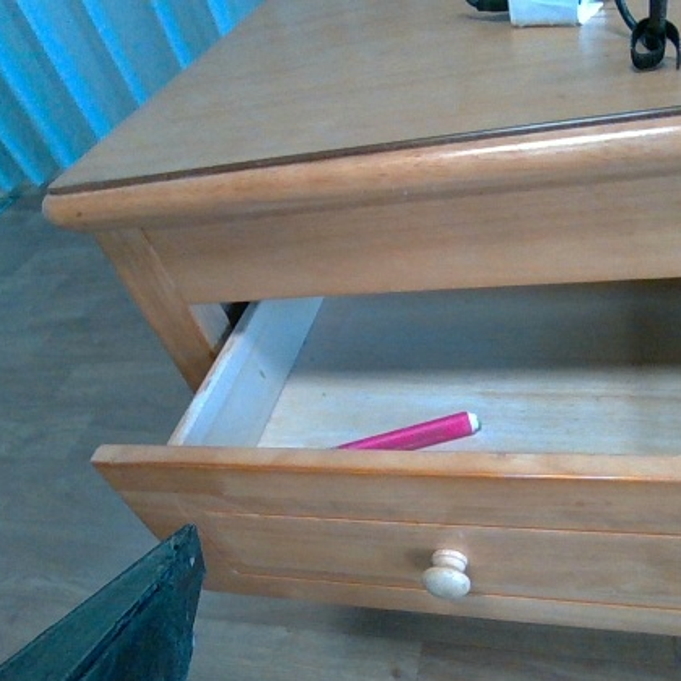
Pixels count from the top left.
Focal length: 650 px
Any pulled-out drawer in view? True or false?
True
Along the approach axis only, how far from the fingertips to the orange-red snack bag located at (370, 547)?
I can't spot any orange-red snack bag.
